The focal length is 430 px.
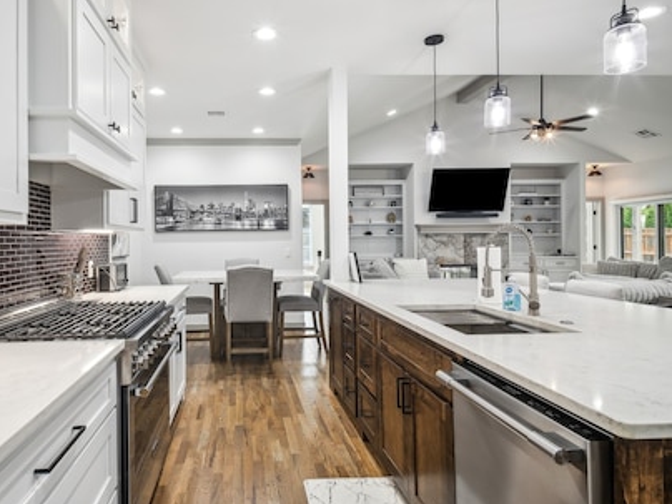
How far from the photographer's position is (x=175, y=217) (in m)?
5.73

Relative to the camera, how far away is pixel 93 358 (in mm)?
1197

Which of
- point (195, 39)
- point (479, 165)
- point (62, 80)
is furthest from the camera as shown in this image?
point (479, 165)

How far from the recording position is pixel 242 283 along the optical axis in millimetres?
4107

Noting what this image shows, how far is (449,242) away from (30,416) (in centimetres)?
775

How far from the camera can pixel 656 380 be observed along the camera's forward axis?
1187mm

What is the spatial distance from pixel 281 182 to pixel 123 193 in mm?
3598

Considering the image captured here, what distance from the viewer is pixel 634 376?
1207 mm

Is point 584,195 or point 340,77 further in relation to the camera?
point 584,195

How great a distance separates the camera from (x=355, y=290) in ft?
9.87

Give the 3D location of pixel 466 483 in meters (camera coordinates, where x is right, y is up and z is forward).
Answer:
(0.38, -0.71, 1.45)

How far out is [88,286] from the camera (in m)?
2.72

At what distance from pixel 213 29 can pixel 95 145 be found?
5.22ft

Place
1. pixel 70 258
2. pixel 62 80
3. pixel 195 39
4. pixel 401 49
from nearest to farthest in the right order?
pixel 62 80, pixel 70 258, pixel 195 39, pixel 401 49

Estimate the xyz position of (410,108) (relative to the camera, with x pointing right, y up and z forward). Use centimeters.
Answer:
(110, 230, 712)

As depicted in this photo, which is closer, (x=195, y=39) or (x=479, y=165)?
(x=195, y=39)

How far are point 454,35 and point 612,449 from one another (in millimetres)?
3101

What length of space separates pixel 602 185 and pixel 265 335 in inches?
314

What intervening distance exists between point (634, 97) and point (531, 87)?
129 cm

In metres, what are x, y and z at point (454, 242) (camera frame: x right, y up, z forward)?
(2.00, 0.20, 8.11)

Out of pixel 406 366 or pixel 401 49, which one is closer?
pixel 406 366

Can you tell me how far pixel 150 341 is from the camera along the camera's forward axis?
5.71 feet

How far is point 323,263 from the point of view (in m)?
4.89
